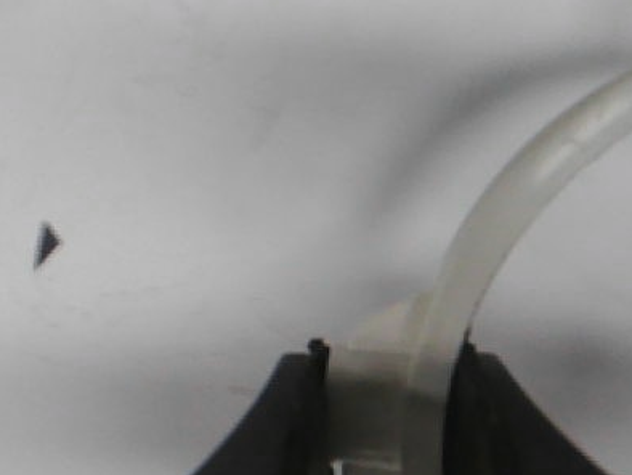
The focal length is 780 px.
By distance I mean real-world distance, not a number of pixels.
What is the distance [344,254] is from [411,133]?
0.102 ft

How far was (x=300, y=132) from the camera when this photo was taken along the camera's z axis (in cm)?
17.5

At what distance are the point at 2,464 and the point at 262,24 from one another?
0.375 feet

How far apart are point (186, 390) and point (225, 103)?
0.215 ft

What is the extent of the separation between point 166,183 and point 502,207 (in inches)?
3.52

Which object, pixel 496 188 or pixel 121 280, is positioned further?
pixel 121 280

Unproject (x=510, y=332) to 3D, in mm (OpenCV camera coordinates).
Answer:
(46, 22, 181)

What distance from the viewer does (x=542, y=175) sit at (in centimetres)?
10.9

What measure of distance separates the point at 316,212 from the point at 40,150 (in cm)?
6.1

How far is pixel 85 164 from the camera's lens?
176 millimetres

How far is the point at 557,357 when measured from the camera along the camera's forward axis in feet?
0.598

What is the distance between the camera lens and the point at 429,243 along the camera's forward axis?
0.179 metres

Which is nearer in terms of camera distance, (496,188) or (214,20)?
(496,188)

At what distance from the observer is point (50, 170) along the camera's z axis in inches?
6.95

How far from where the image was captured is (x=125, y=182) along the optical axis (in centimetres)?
17.7

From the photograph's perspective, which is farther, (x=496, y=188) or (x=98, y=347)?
(x=98, y=347)

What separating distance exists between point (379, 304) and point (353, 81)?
0.167ft

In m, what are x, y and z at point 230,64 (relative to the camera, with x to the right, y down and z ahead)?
(-0.019, -0.038, 0.173)

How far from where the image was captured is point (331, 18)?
0.171 meters

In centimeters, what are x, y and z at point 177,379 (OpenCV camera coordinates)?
(-3.1, 3.2, 18.3)

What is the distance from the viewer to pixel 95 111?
0.573ft
